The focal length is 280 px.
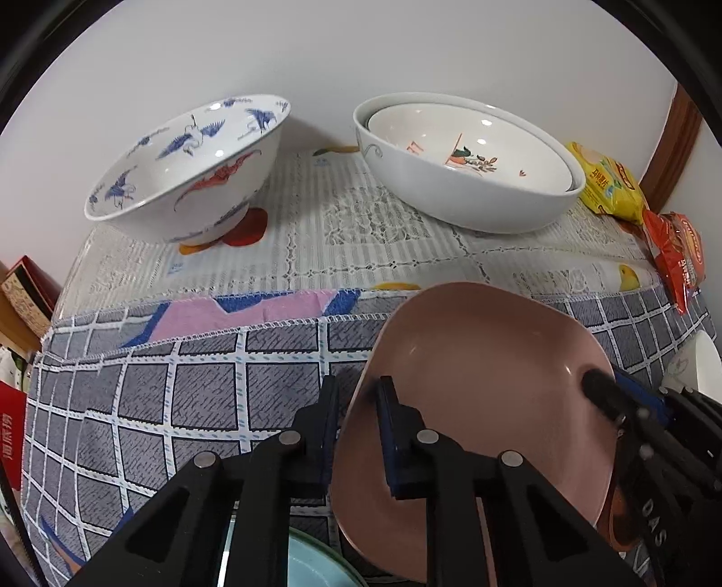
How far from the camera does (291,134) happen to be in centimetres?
25.0

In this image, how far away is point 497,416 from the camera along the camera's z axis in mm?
122

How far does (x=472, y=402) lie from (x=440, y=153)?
0.774 ft

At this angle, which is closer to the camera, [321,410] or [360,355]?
[321,410]

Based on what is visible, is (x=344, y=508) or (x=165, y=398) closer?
(x=344, y=508)

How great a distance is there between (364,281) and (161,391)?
13.8 cm

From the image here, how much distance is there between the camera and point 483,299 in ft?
0.426

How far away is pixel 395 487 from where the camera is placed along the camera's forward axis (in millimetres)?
64

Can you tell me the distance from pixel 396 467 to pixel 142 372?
0.145m

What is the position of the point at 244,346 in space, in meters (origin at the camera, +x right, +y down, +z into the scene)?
(-0.056, 0.016, 0.131)

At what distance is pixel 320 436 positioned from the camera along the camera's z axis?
0.260ft

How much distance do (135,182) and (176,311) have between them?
0.154 metres

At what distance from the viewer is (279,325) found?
0.453 ft

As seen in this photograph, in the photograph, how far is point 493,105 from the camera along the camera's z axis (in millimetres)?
231

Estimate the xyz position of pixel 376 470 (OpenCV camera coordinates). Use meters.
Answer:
(0.009, 0.068, 0.107)

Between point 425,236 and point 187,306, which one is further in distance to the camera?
point 425,236

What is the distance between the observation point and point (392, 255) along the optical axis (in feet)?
0.603

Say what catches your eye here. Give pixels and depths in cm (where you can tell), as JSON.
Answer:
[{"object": "tabletop", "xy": [316, 235], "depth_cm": 19.5}, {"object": "grey checked cloth", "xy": [181, 398], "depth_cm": 11.7}, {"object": "pink plate", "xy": [488, 398], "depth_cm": 12.7}, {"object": "blue-and-red crane bowl", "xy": [190, 167], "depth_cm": 21.4}, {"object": "pale blue dish", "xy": [316, 565]}]
